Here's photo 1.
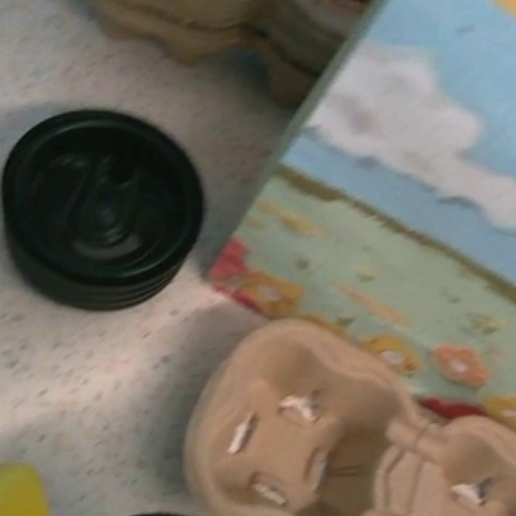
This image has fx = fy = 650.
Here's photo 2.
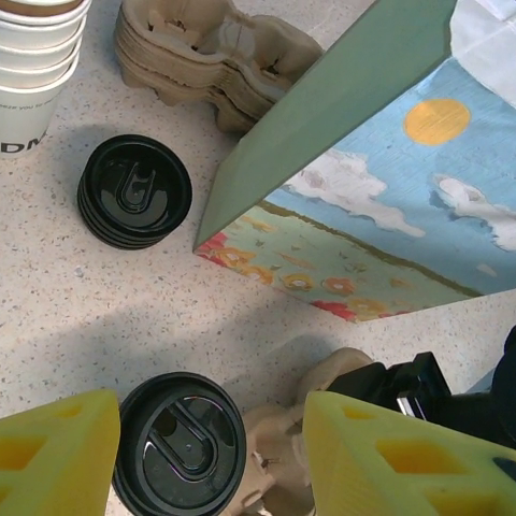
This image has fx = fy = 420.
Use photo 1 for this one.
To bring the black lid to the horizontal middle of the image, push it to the right.
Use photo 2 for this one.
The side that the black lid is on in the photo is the left.
